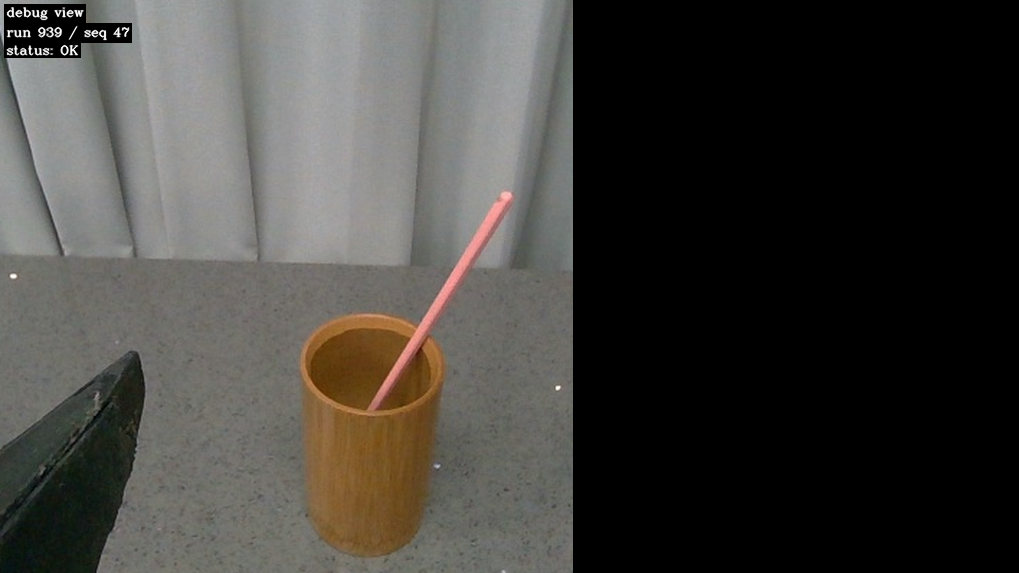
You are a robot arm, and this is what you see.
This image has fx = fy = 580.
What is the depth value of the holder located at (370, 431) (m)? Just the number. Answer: 0.290
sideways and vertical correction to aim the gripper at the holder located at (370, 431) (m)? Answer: 0.017 to the right; 0.160 down
